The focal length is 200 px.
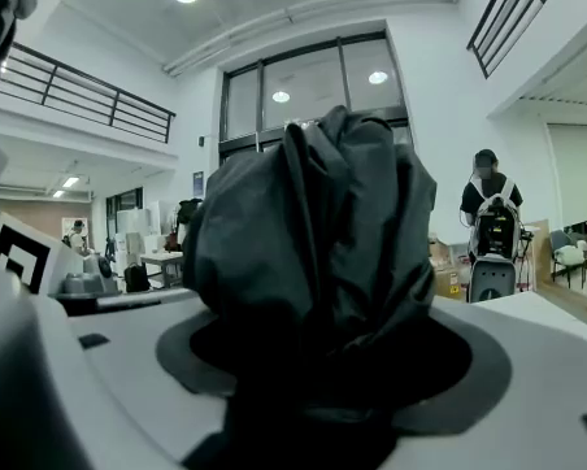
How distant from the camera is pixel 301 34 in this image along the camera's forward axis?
2367 millimetres

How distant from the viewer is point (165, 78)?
3412 mm

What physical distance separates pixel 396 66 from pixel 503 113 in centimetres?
182.7

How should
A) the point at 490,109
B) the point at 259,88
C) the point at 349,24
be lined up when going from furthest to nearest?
the point at 259,88
the point at 349,24
the point at 490,109

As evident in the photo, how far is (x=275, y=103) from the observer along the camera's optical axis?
3137 millimetres

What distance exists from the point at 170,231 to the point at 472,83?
18.878 ft

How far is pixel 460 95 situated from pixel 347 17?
237.6 centimetres

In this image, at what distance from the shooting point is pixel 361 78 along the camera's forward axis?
246.5 cm

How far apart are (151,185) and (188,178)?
1.468 metres

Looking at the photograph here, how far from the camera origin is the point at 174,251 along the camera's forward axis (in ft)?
10.910

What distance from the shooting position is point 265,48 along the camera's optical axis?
2.732m

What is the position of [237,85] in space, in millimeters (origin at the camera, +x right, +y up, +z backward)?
(-1339, 3079, -3422)

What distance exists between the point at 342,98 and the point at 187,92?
3.493m

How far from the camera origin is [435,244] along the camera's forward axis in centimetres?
193.6

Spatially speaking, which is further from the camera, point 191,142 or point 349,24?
point 191,142

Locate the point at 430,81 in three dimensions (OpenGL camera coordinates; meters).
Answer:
(1.881, 2.135, -1.786)

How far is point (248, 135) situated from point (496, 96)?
391.0cm

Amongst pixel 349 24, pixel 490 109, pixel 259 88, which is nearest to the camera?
pixel 490 109

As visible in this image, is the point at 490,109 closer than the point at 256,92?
Yes

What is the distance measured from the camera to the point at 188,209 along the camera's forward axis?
3.208m

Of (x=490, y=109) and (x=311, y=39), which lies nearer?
(x=490, y=109)

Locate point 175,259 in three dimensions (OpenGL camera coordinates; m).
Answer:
(-1.622, -0.369, -2.644)

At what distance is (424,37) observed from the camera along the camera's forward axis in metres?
1.629
